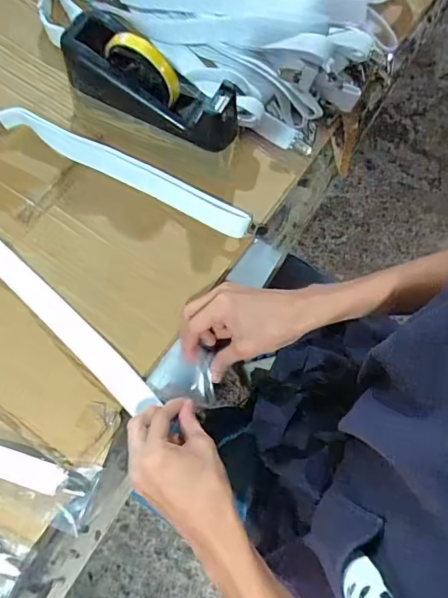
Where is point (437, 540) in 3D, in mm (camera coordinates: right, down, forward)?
(96, 109, 197)

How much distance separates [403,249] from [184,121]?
1.10 meters

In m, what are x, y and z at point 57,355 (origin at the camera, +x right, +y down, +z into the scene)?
(-0.168, 0.057, 0.438)

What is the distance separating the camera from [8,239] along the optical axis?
480 mm

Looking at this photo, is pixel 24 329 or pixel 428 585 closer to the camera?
pixel 428 585

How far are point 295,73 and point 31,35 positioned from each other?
343 millimetres

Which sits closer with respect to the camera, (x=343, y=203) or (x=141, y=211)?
(x=141, y=211)

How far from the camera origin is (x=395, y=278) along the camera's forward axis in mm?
404

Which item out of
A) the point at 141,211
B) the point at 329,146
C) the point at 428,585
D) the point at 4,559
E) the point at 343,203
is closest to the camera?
the point at 428,585

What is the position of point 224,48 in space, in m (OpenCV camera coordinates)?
(0.000, -0.306, 0.532)

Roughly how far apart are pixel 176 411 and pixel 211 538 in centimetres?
10.8

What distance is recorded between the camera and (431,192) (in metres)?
1.48

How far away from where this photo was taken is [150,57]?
42.8 centimetres

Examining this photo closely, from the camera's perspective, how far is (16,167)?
0.51 meters

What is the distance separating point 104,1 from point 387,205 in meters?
1.12

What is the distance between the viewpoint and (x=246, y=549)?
340mm

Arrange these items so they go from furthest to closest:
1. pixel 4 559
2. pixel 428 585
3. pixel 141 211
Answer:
1. pixel 141 211
2. pixel 4 559
3. pixel 428 585

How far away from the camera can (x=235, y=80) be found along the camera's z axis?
20.65 inches

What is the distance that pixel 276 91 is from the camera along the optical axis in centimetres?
51.5

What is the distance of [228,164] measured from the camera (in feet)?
1.64

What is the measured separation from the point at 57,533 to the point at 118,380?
14.7 centimetres

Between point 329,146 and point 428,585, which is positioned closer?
point 428,585

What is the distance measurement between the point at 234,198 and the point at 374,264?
0.97 metres
